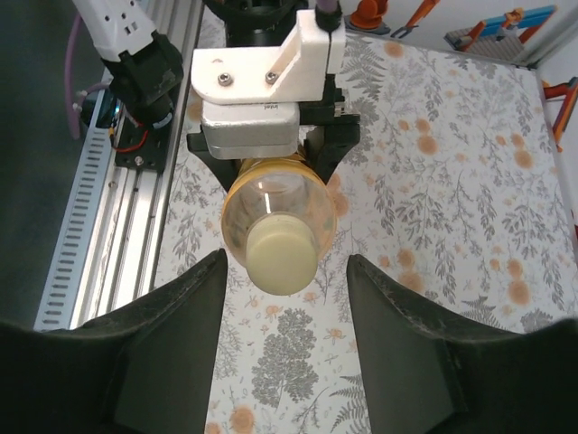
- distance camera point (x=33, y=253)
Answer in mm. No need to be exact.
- 467 millimeters
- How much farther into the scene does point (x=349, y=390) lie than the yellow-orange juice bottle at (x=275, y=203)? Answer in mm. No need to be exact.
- 315 millimeters
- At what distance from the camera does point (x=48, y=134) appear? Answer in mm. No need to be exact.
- 522 millimeters
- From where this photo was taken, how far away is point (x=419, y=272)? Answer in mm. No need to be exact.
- 563 millimeters
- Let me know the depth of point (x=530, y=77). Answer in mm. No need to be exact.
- 762 millimeters
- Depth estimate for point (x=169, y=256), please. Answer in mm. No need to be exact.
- 498 millimeters
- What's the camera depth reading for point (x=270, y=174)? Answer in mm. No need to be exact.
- 173 millimeters
